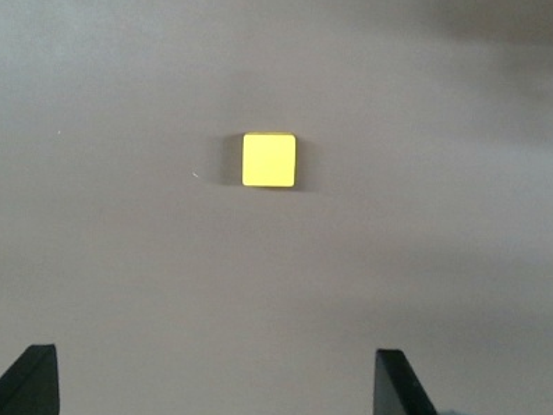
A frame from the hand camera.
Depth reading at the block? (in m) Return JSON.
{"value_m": 0.517}
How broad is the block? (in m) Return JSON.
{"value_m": 0.051}
